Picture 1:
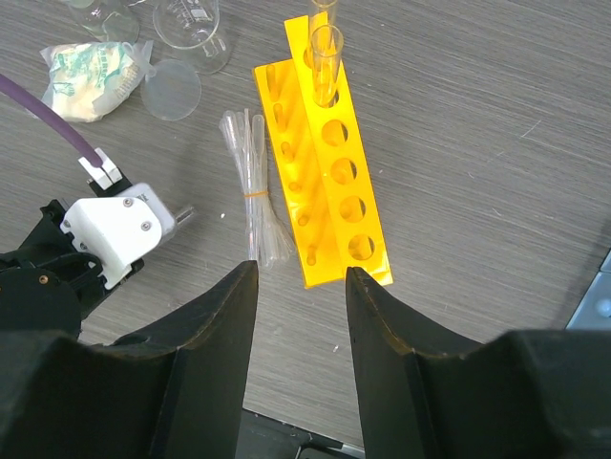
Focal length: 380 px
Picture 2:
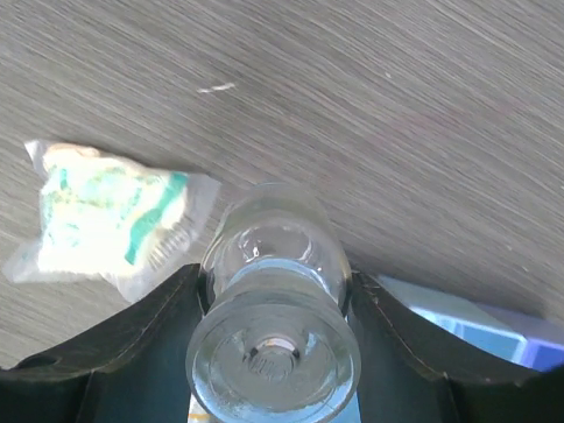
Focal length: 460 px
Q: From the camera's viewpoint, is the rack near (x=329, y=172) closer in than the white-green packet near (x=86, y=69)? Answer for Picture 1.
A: Yes
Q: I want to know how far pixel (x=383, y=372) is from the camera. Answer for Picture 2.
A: 8.6 cm
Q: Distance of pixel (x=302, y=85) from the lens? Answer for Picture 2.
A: 30.0 cm
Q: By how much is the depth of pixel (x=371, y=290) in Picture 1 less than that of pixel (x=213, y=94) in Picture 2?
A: 18.5 cm
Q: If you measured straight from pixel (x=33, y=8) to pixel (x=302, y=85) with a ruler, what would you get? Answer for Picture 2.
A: 17.1 cm
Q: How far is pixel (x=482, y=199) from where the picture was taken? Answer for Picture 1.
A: 39.4 cm
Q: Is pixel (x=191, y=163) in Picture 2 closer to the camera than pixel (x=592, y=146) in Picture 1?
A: Yes
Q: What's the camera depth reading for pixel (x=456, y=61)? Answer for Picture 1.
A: 38.9 cm
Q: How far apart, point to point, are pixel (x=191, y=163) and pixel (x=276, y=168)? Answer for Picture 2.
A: 5.6 cm
